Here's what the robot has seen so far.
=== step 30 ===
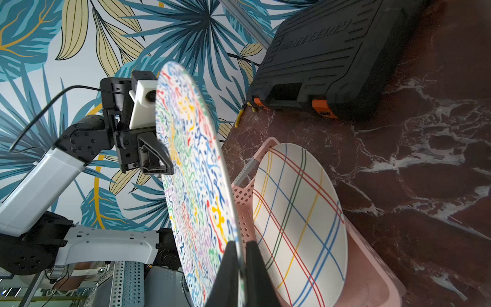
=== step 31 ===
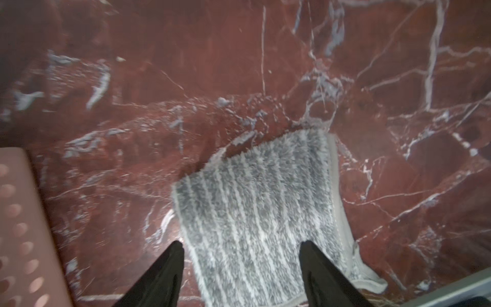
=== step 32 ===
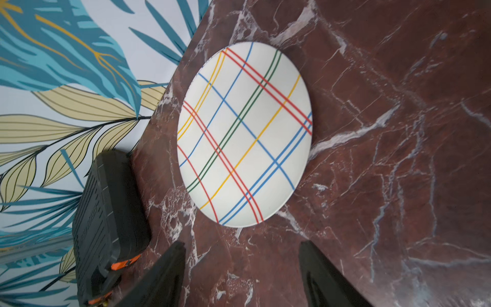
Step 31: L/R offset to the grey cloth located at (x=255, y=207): right by 1 centimeter
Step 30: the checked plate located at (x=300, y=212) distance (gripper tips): 21 centimeters
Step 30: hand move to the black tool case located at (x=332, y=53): right by 18 centimeters; up by 10 centimeters; forward by 32 centimeters
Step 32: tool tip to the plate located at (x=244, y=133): 18 centimeters
